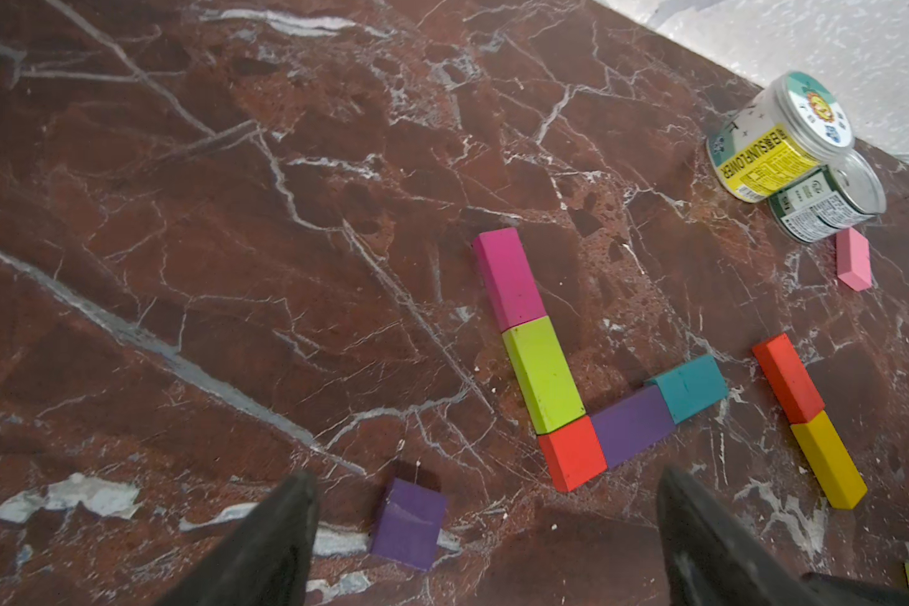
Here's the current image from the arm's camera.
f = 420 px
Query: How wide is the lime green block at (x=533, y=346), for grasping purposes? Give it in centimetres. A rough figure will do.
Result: It's about 3 centimetres across.
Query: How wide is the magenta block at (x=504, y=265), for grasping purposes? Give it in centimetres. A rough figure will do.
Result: It's about 3 centimetres across.
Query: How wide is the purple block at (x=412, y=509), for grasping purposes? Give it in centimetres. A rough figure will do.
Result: It's about 3 centimetres across.
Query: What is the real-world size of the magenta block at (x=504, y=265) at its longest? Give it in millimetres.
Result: 59 millimetres, roughly.
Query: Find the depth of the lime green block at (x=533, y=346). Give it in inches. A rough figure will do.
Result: It's roughly 10 inches from the lens.
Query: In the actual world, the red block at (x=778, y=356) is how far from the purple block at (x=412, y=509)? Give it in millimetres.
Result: It's about 304 millimetres.
